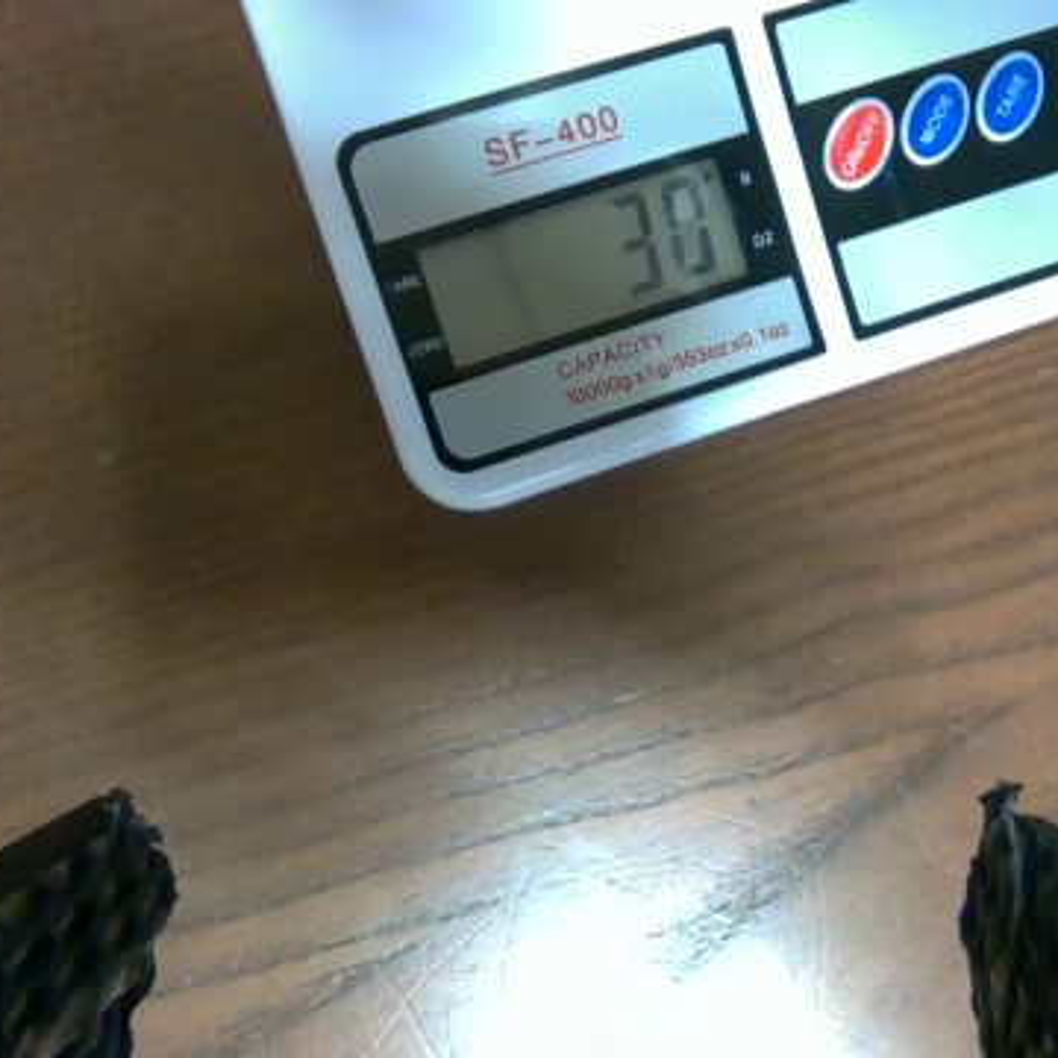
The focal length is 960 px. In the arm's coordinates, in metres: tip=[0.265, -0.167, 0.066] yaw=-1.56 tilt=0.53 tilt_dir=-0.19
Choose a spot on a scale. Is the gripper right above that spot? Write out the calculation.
Scale: pixel (680, 210)
Spot straight below the gripper: (520, 749)
Gap right in the picture ≈ 0.024 m
Gap up in the picture ≈ 0.090 m
Picture right, in the arm's axes = (cos(yaw), sin(yaw)) = (cos(-1.56), sin(-1.56)) = (0.011, -1.000)
Picture up, in the arm's axes = (-sin(yaw), cos(yaw)) = (1.000, 0.011)
Move = gap right * picture right + gap up * picture up = 0.024 * (0.011, -1.000) + 0.090 * (1.000, 0.011) = (0.090, -0.023) m
Goal = tip + move = (0.265, -0.167) + (0.090, -0.023) = (0.355, -0.190) m
Length of the move = sqrt(0.090^2 + (-0.023)^2) = 0.093 m
Lined up (within 0.02 m)? 0.093 >= 0.02, so no
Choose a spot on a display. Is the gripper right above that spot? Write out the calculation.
Display: pixel (630, 248)
Spot straight below the gripper: (520, 749)
Gap right in the picture ≈ 0.016 m
Gap up in the picture ≈ 0.083 m
Picture right, in the arm's axes = (cos(yaw), sin(yaw)) = (cos(-1.56), sin(-1.56)) = (0.011, -1.000)
Picture up, in the arm's axes = (-sin(yaw), cos(yaw)) = (1.000, 0.011)
Move = gap right * picture right + gap up * picture up = 0.016 * (0.011, -1.000) + 0.083 * (1.000, 0.011) = (0.083, -0.015) m
Goal = tip + move = (0.265, -0.167) + (0.083, -0.015) = (0.348, -0.182) m
Length of the move = sqrt(0.083^2 + (-0.015)^2) = 0.084 m
Lined up (within 0.02 m)? 0.084 >= 0.02, so no
